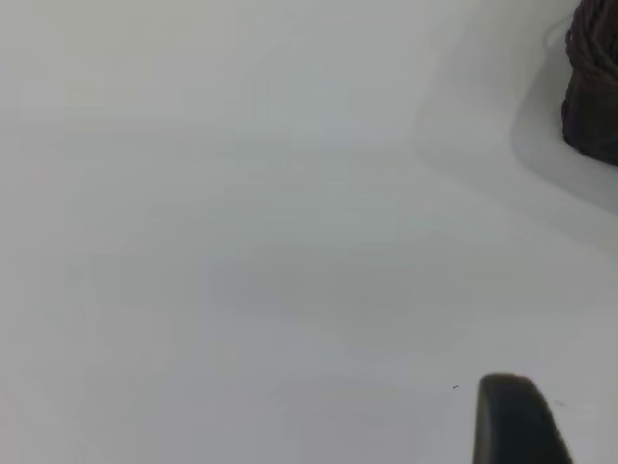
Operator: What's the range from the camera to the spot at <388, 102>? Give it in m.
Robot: 0.562 m
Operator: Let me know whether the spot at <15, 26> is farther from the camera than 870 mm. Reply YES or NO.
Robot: NO
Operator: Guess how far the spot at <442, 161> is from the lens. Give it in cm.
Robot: 54.2 cm
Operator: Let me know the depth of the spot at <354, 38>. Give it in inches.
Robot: 23.1 in
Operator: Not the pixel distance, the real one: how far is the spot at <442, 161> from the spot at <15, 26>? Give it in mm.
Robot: 311 mm
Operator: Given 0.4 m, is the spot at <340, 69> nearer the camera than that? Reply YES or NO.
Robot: NO
